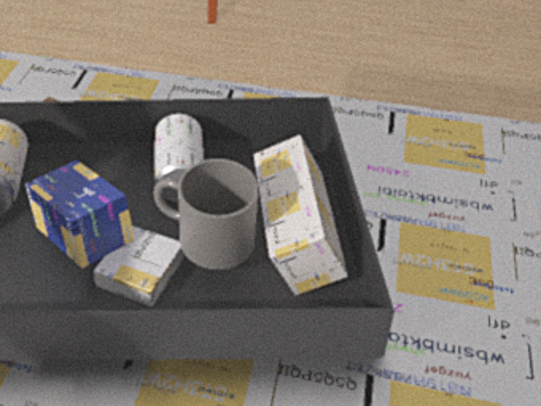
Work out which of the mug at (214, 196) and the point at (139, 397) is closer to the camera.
The point at (139, 397)

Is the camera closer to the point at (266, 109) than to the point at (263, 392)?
No

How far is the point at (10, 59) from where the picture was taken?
Around 1.33 m

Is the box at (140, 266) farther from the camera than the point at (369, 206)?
No

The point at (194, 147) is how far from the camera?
Around 1.08 m

